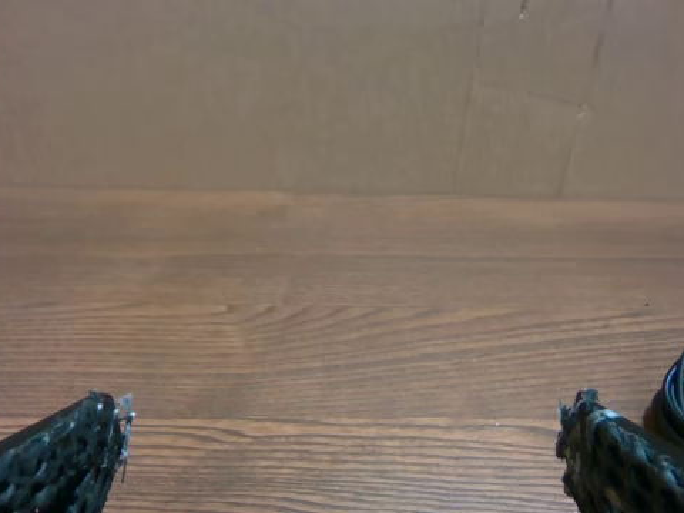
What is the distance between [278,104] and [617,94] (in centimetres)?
41.8

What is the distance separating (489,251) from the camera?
0.49 meters

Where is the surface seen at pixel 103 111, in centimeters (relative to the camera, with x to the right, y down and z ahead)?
(-29.5, -17.9, 57.3)

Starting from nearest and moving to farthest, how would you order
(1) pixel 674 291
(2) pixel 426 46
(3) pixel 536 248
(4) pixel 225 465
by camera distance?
(4) pixel 225 465 < (1) pixel 674 291 < (3) pixel 536 248 < (2) pixel 426 46

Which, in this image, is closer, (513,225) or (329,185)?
(513,225)

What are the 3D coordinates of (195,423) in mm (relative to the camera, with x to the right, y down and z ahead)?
(-93, 106, 294)

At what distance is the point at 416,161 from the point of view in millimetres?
604

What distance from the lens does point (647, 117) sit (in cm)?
57.5

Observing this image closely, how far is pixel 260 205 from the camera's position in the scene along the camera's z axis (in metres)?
0.58

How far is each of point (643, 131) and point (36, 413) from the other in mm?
701

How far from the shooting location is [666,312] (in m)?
0.41

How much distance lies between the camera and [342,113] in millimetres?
574

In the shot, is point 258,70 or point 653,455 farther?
point 258,70

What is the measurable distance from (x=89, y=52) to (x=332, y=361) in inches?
18.50

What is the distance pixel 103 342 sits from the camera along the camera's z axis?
357mm

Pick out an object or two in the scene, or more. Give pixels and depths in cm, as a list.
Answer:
- plain cardboard wall (318,86): 55.8 cm

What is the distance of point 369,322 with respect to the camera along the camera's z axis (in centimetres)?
38.5

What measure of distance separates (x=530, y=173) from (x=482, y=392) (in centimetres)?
38.9
